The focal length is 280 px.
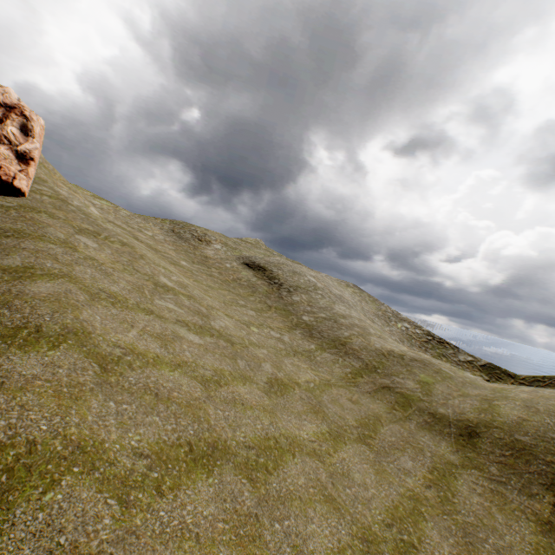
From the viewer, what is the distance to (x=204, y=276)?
24797 mm

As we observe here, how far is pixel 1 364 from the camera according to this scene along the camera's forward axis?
5605mm

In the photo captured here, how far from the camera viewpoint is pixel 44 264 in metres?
9.19

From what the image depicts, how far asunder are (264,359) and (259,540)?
8.32 meters

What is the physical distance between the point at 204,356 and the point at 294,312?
1370 centimetres

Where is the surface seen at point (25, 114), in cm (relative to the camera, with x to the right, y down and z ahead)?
(-1478, -959, 1628)

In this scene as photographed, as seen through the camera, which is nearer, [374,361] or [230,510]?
[230,510]

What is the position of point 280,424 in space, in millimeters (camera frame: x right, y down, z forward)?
(104, 5057, 9547)

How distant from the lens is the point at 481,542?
816 centimetres

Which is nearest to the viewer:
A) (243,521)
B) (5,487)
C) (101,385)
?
(5,487)

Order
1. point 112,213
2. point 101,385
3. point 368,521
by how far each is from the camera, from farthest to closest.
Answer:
point 112,213 → point 368,521 → point 101,385

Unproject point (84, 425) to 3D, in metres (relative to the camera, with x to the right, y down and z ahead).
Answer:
(-3.77, 2.89, 5.43)

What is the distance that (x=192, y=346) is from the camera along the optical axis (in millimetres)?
10867

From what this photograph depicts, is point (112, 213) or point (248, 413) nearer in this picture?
point (248, 413)

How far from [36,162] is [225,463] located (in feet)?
65.1

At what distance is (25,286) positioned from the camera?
7840mm

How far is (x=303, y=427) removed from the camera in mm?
10406

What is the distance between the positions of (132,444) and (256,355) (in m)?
8.22

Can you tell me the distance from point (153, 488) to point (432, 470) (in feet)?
33.7

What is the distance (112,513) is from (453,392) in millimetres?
17340

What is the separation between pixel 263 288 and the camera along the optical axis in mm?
27406

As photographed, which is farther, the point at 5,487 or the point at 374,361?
the point at 374,361

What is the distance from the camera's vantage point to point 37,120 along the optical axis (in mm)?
16891
